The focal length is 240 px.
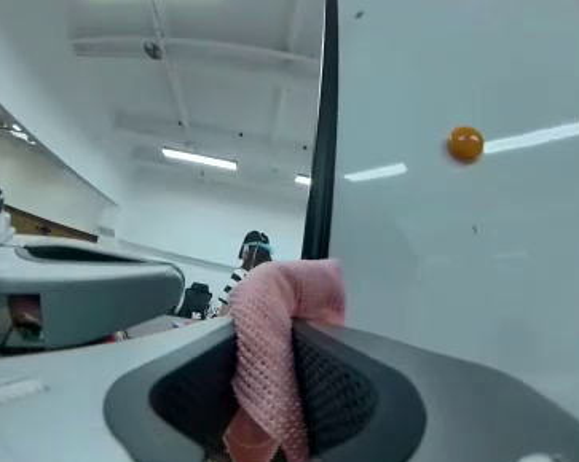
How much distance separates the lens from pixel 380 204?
7.52 inches

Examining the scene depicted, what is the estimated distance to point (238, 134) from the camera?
361.3cm

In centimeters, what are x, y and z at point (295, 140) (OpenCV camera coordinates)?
(11.0, -138.5, 355.0)

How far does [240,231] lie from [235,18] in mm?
3478

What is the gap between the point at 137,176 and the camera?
4.28 metres

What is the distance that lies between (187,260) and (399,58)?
467.8 centimetres

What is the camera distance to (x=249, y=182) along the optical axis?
4.51m

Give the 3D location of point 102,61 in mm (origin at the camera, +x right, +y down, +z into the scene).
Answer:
(-2481, -2210, 2195)

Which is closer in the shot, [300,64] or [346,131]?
[346,131]

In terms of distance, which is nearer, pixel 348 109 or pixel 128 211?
pixel 348 109

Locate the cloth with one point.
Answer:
(271, 356)

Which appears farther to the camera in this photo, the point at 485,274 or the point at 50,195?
the point at 50,195

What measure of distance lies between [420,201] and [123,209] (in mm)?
5258

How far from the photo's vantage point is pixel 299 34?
1990 mm

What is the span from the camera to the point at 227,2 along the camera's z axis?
66.58 inches

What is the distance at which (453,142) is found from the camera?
18.6 centimetres

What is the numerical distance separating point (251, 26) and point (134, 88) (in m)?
2.00

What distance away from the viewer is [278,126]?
3236 mm
